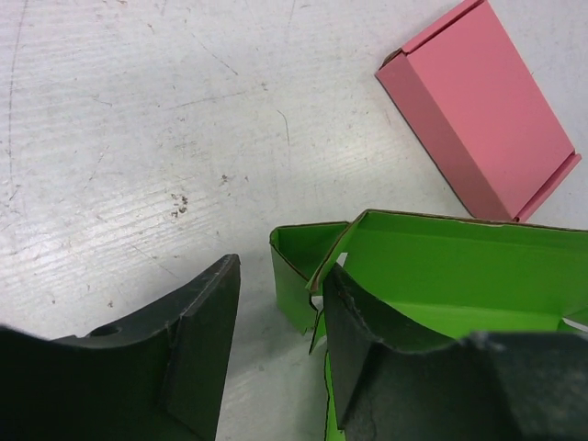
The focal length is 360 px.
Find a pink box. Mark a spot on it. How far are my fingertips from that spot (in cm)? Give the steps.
Where the fingertips would meet: at (279, 266), depth ≈ 14.9 cm
Pink box: at (482, 120), depth ≈ 21.6 cm
Forward = object depth - fingertip depth = 21.6 - 14.9 = 6.7 cm
Right of the fingertips ≈ 12.0 cm
Down from the fingertips ≈ -8.0 cm
Distance = sqrt(forward^2 + right^2 + down^2) = sqrt(6.7^2 + 12.0^2 + (-8.0)^2) = 15.9 cm
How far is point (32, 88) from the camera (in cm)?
16.4
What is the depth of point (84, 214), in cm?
16.6
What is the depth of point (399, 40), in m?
0.23
